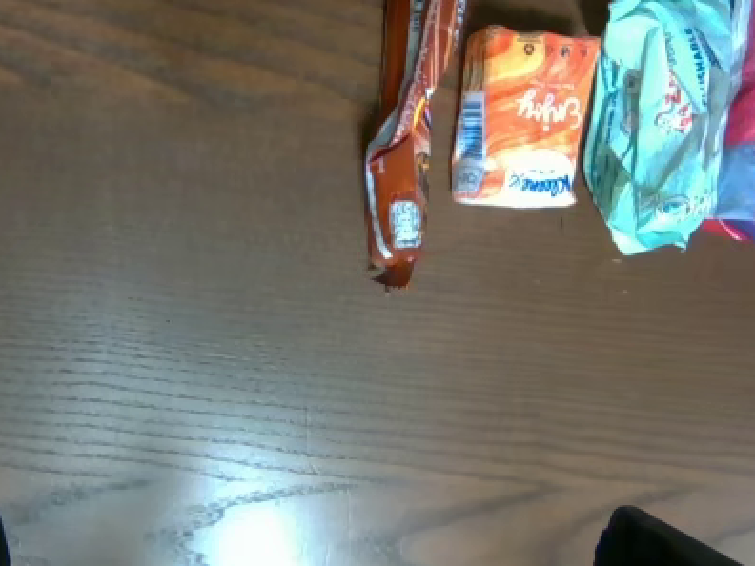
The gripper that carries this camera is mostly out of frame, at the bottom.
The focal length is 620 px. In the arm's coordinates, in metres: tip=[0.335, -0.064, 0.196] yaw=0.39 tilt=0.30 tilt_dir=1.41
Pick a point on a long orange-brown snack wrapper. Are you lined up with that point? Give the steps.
Long orange-brown snack wrapper: at (399, 157)
Where the gripper would land: (228, 306)
Error right in the picture ≈ 0.068 m
Error up in the picture ≈ 0.068 m
Picture right, in the arm's axes = (cos(yaw), sin(yaw)) = (cos(0.39), sin(0.39)) = (0.925, 0.380)
Picture up, in the arm's axes = (-sin(yaw), cos(yaw)) = (-0.380, 0.925)
Move = error right · picture right + error up · picture up = 0.068 · (0.925, 0.380) + 0.068 · (-0.380, 0.925) = (0.037, 0.089) m
New position = tip + move = (0.335, -0.064) + (0.037, 0.089) = (0.372, 0.025) m
Length of the move = √(0.037² + 0.089²) = 0.096 m
Lined up (within 0.02 m)? 0.096 ≥ 0.02, so no
